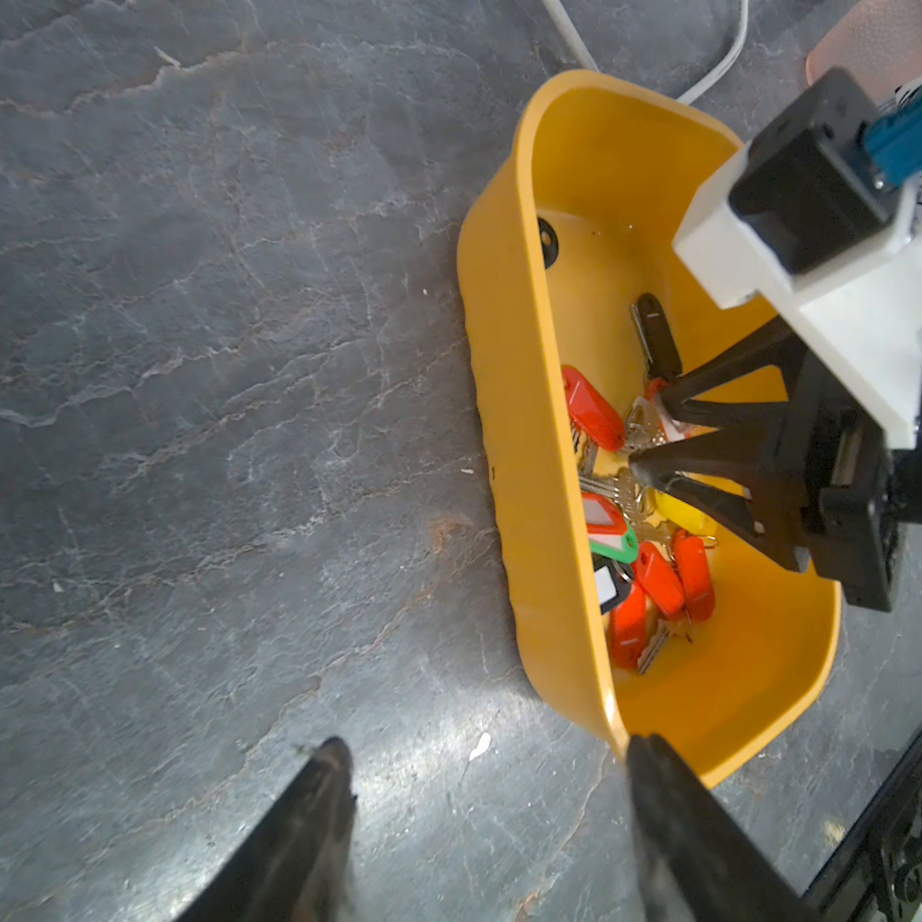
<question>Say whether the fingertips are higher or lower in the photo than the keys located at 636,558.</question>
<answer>lower</answer>
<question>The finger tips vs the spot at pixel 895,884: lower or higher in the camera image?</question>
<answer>higher</answer>
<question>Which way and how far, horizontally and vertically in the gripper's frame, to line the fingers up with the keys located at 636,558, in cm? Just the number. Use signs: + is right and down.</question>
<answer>[7.1, 6.4]</answer>
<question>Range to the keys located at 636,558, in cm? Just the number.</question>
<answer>25.3</answer>
